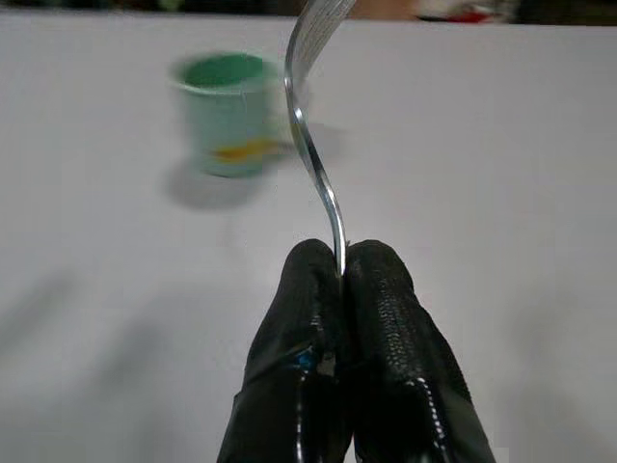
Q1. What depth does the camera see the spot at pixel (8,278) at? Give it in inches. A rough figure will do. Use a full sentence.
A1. Measured from the camera, the spot at pixel (8,278) is 10 inches away.

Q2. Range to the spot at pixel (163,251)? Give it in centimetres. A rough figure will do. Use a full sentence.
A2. The range from the camera to the spot at pixel (163,251) is 27 centimetres.

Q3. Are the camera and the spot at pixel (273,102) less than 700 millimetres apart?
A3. Yes.

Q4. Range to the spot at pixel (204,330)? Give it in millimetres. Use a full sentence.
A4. The camera is separated from the spot at pixel (204,330) by 226 millimetres.

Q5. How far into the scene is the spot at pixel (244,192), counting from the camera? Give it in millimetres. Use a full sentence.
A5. The z-distance from the camera to the spot at pixel (244,192) is 314 millimetres.

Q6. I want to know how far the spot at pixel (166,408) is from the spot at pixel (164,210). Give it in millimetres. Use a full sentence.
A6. Measured in 3D, the distance from the spot at pixel (166,408) to the spot at pixel (164,210) is 152 millimetres.

